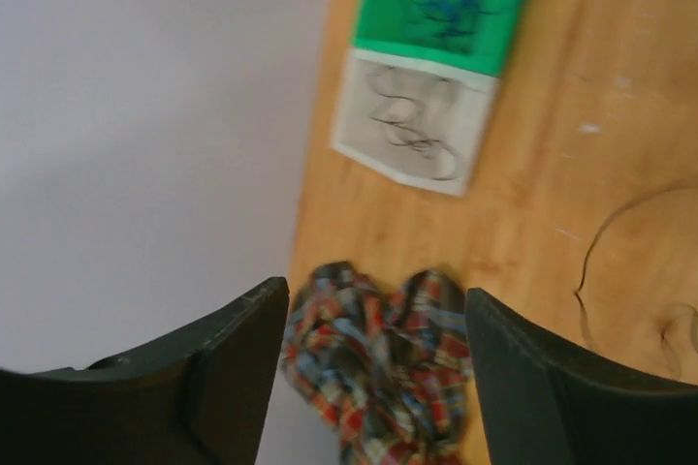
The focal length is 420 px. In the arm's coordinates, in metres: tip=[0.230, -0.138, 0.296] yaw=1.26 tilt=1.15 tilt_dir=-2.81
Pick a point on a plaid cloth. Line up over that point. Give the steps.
Plaid cloth: pixel (376, 353)
Where the gripper would land: (673, 255)
Gap right in the image: about -0.278 m
Gap up in the image: about -0.140 m
Image right, in the arm's axes = (cos(yaw), sin(yaw)) = (cos(1.26), sin(1.26)) = (0.306, 0.952)
Image up, in the arm's axes = (-sin(yaw), cos(yaw)) = (-0.952, 0.306)
Move = gap right * image right + gap up * image up = -0.278 * (0.306, 0.952) + (-0.140) * (-0.952, 0.306) = (0.048, -0.307) m
Goal = tip + move = (0.230, -0.138) + (0.048, -0.307) = (0.278, -0.445) m
Distance to move = sqrt(0.048^2 + (-0.307)^2) = 0.311 m
Lined up already (within 0.02 m)? 0.311 >= 0.02, so no
